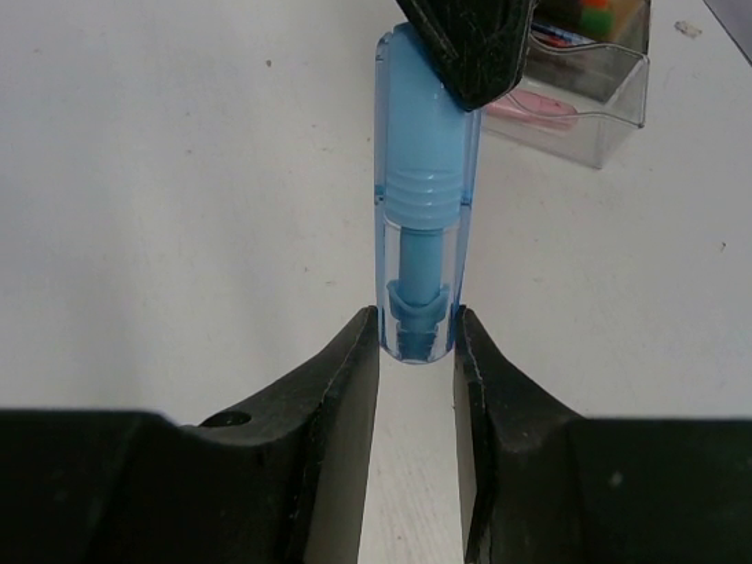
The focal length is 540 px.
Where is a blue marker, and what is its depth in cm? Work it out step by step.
Position in the image: (426, 135)
Edges: (424, 362), (428, 59)
Apparent size = sqrt((428 - 424)^2 + (362 - 59)^2) = 303 px
True size: about 7.5 cm
Distance = focal length * true size / apparent size = 540 * 7.5 / 303 = 13.4 cm
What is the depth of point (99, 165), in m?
0.367
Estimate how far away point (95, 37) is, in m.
0.412
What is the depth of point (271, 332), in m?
0.344
